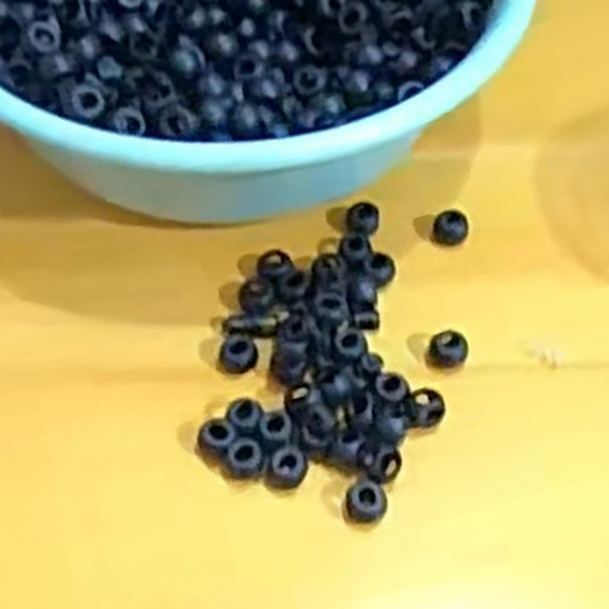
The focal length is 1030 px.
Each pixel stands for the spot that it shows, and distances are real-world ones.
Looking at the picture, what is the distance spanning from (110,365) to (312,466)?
0.105m

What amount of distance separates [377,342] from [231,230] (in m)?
0.102

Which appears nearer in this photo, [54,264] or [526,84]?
[54,264]

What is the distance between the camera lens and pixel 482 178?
54.1 centimetres

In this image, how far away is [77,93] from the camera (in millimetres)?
440

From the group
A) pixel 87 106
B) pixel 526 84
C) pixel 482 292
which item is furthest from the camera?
pixel 526 84

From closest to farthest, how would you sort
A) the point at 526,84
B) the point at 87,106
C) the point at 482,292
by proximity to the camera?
the point at 87,106
the point at 482,292
the point at 526,84

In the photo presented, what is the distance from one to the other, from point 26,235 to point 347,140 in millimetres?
169

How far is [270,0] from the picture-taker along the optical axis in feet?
1.775

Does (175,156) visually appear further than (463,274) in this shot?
No

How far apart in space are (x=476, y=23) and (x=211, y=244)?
16.6 cm

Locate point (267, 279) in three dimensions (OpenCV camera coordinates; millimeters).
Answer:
(-18, -12, 493)

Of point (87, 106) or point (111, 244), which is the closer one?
point (87, 106)

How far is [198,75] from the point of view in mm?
479

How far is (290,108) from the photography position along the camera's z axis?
0.494 meters

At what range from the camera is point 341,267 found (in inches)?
19.46

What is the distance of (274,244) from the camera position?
517mm

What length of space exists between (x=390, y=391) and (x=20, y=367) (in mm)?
166

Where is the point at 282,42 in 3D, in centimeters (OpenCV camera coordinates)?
(-1.2, -13.3, 53.4)

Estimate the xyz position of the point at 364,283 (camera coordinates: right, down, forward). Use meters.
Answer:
(0.028, -0.010, 0.489)

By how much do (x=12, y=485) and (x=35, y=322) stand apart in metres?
0.081

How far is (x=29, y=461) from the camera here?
17.25 inches

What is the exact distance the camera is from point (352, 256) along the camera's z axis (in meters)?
0.500
